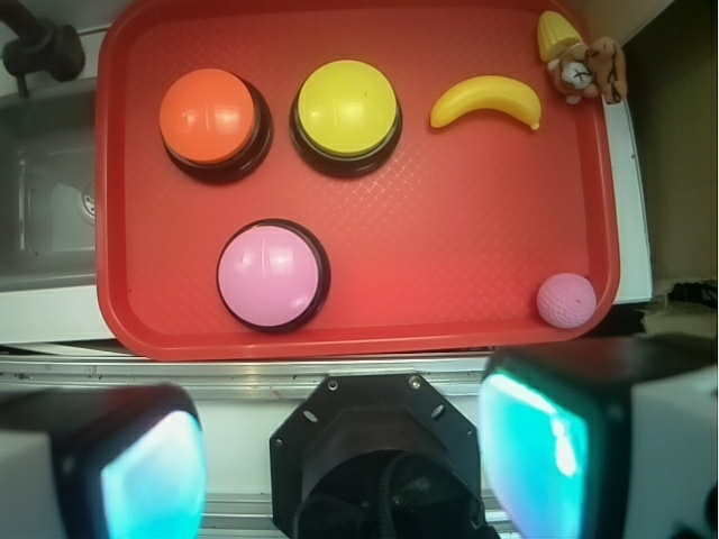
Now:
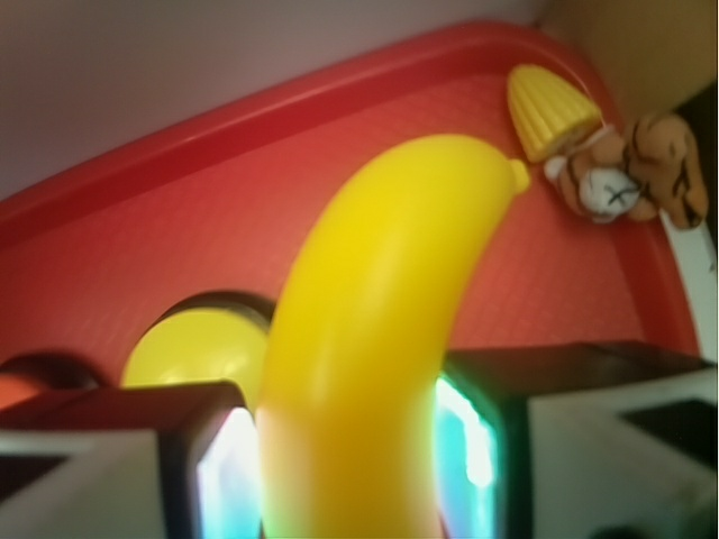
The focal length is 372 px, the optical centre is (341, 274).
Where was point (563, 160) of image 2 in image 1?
[558, 60]
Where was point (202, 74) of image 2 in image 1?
out of view
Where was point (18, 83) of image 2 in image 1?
out of view
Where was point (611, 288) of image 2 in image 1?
[568, 140]
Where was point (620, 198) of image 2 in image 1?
[580, 76]
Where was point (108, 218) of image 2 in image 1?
[297, 20]
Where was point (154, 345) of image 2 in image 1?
[332, 72]
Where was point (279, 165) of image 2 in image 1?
[405, 21]
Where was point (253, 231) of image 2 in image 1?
[382, 51]
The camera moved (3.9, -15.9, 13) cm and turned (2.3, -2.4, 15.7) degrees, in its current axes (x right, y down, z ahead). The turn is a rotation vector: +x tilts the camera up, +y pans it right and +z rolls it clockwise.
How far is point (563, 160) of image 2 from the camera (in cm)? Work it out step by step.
Match in image 1: (558, 60)
Lens distortion: too large to triangulate
Estimated depth: about 16.1 cm
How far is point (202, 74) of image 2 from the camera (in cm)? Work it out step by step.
Match in image 1: out of view, so can't triangulate
Estimated depth: about 15.0 cm
